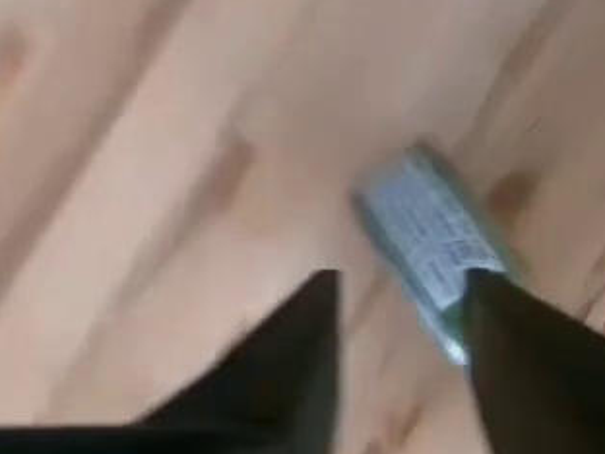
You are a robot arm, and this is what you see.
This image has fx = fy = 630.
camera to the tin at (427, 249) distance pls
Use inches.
about 10.0 in

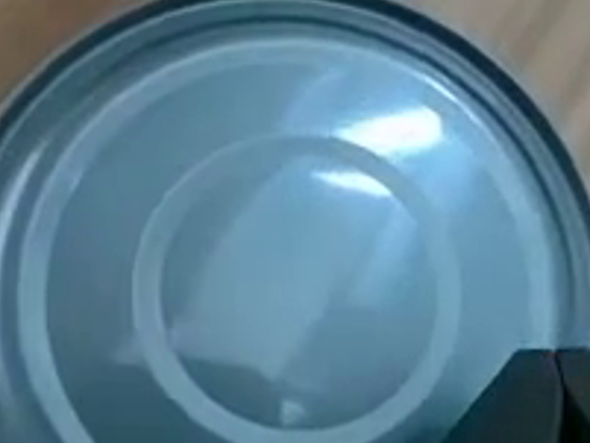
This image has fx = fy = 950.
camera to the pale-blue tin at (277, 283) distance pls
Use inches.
about 4.7 in

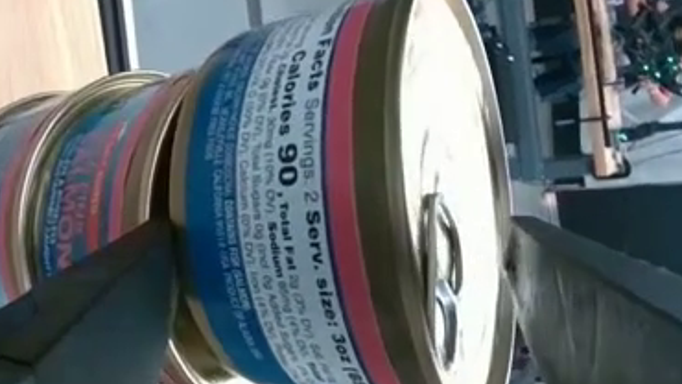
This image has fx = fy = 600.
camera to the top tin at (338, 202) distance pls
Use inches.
about 3.6 in

